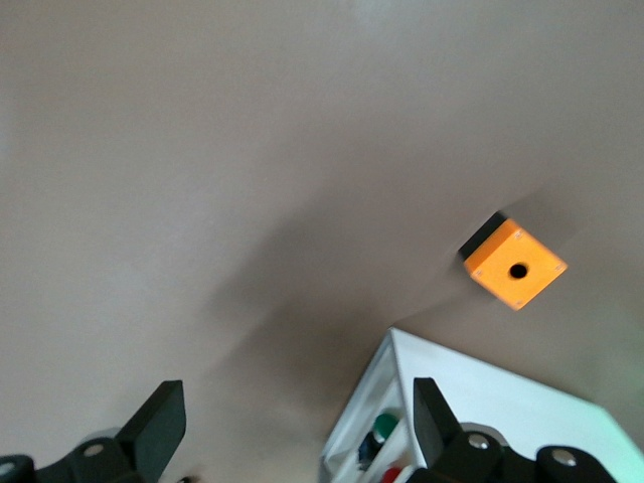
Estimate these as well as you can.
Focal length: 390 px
### Report the point-to-point distance between the point at (19, 439) and the orange box @ (513, 264). Measure in millimetres. No need to be exact. Answer in JSON.
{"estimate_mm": 866}

### For the point at (19, 439) and the point at (195, 44), which is farther from the camera? Answer in JSON.
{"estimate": "point at (19, 439)"}

### How far into the scene is the orange box @ (513, 264), counting from the camera? Measure in millimetres. No need to be exact. Answer in JSON.
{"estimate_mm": 432}

### Quick check: how far is the point at (195, 44) from the point at (463, 358)? Measure in millimetres. No need to be exact. Answer in JSON.
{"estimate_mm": 517}

### nearer the camera? the point at (165, 365) or the point at (161, 183)
Answer in JSON.
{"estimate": "point at (161, 183)"}

### Measure the point at (499, 376) to the point at (165, 365), straight line. Measure in millimetres. No need to be exact. Answer in JSON.
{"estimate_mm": 494}

### What's the z-distance of the point at (499, 376) from the camera? Measure in millimetres. No need to be exact. Answer in JSON.
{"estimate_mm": 537}

